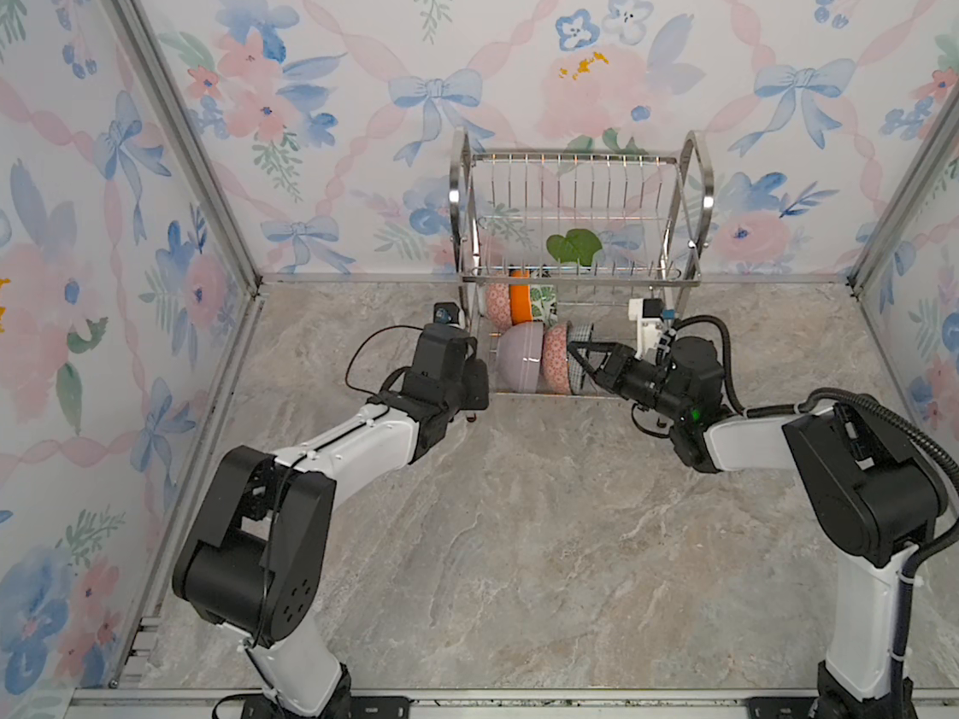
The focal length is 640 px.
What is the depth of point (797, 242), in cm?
121.3
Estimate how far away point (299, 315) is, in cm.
117.8
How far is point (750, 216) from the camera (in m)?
1.161
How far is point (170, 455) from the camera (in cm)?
100.3
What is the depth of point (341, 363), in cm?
111.0
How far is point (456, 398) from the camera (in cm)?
79.9
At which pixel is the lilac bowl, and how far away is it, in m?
(520, 350), 0.942 m
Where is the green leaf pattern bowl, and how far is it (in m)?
(545, 301), 1.117 m
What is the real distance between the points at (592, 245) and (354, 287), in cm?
53.1
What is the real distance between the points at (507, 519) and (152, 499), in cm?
53.3
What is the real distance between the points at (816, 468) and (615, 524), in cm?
40.6
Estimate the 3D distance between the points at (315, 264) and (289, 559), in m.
0.866
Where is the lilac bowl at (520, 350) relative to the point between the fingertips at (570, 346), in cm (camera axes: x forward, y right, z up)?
0.1, -7.3, -0.6
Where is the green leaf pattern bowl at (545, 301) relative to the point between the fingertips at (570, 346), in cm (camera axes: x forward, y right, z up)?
17.6, -2.9, 7.9
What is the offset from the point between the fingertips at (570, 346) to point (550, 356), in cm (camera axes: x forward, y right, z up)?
0.3, -2.9, -1.5
